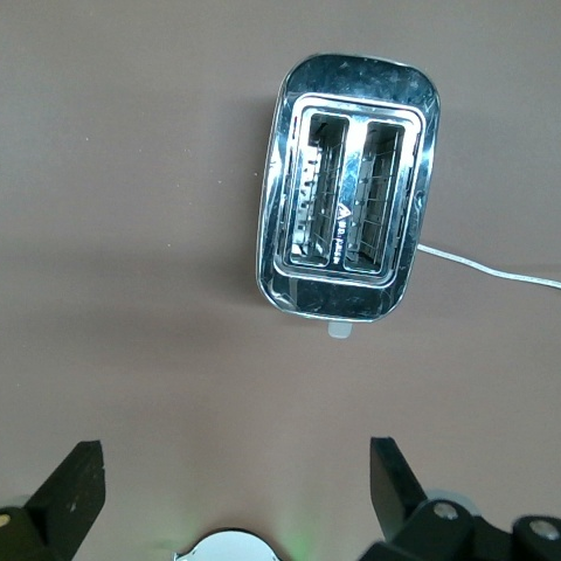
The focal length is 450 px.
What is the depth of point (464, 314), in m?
0.63
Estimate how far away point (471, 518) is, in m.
0.10
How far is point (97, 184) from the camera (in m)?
0.60
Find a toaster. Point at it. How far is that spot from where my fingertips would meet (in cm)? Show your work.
Where the fingertips would meet: pixel (236, 447), depth: about 16.4 cm
Toaster: pixel (347, 235), depth: about 43.4 cm
Ahead = object depth - fingertip depth = 43.4 - 16.4 = 27.0 cm
Right of the fingertips: about 8.8 cm
Down from the fingertips: about -10.5 cm
Straight-line distance = sqrt(ahead^2 + right^2 + down^2) = sqrt(27.0^2 + 8.8^2 + (-10.5)^2) = 30.3 cm
